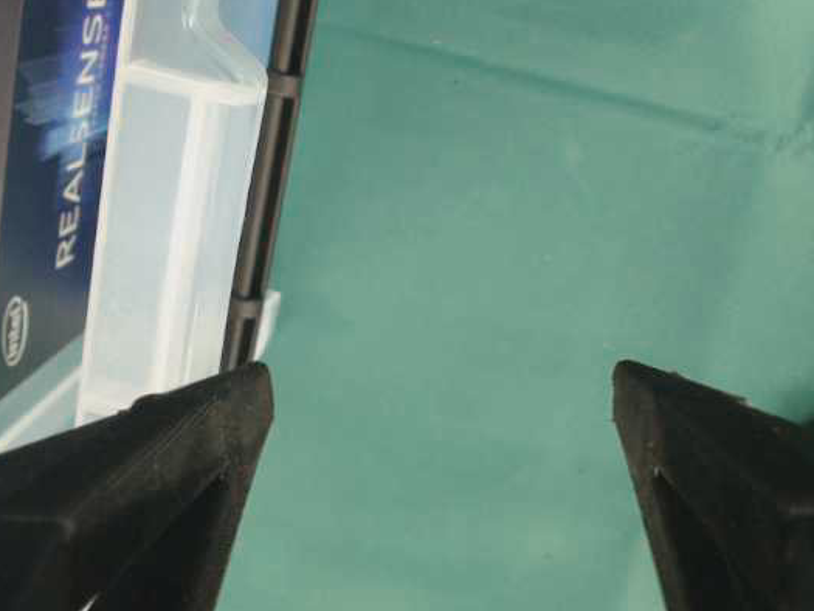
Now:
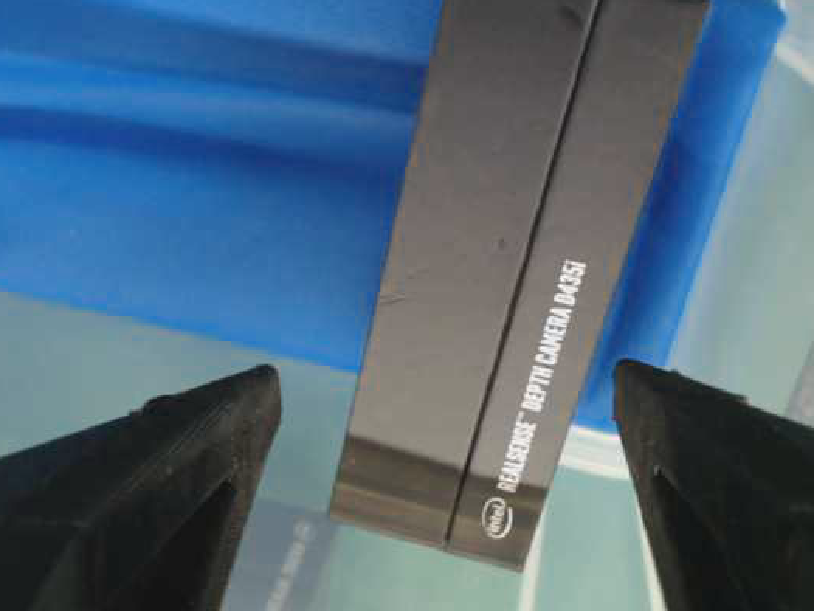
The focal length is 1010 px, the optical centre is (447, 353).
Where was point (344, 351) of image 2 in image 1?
out of view
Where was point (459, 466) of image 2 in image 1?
out of view
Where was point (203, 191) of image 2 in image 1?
out of view
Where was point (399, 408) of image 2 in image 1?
out of view
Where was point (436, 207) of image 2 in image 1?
out of view
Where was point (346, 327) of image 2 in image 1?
out of view
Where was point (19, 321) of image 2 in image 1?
out of view
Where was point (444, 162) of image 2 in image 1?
out of view
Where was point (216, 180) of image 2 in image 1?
out of view
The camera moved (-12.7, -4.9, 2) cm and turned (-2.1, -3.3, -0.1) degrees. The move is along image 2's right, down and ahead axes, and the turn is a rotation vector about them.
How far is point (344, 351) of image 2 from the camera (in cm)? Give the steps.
In image 1: out of view, so can't triangulate
Depth ≈ 33.2 cm
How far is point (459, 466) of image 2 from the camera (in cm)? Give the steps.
In image 1: out of view, so can't triangulate
Depth ≈ 24.4 cm
